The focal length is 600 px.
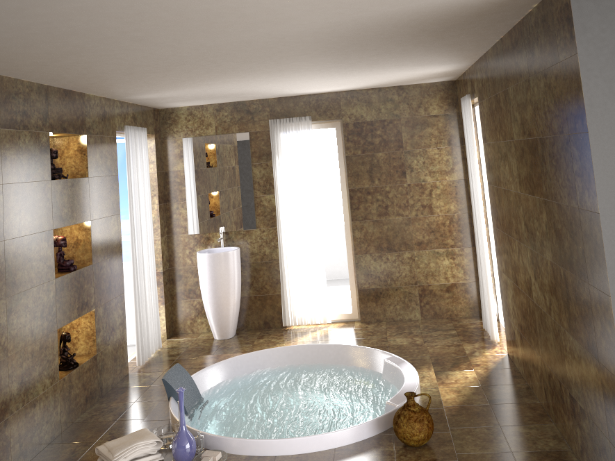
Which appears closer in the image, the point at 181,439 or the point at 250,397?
the point at 181,439

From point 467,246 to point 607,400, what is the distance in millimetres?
3601

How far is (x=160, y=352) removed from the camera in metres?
6.39

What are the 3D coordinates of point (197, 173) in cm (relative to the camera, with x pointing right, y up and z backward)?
(-123, 64, -676)

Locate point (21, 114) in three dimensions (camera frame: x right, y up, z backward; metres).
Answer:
(-1.98, 0.79, -4.07)

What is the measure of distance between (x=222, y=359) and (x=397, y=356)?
157 cm

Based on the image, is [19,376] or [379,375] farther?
[379,375]

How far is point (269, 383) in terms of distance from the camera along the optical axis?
5.01m

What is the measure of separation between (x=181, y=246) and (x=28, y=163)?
284 cm

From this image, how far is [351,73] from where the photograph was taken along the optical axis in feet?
17.0

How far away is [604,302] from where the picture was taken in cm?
281

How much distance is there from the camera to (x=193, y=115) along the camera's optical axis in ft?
22.0

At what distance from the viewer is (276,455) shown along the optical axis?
3.76 m

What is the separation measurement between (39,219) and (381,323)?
372 centimetres

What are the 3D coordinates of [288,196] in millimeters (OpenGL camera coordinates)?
(-213, 377, -6642)

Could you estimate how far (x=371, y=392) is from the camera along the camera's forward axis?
184 inches

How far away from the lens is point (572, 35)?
262cm

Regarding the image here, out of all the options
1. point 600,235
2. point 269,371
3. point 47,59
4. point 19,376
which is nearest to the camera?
point 600,235

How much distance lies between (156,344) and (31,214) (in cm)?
249

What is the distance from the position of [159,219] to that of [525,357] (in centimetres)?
389

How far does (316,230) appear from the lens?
6.65 metres

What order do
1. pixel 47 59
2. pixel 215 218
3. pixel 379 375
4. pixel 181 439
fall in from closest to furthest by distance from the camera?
pixel 47 59 < pixel 181 439 < pixel 379 375 < pixel 215 218

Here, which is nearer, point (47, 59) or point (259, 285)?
point (47, 59)
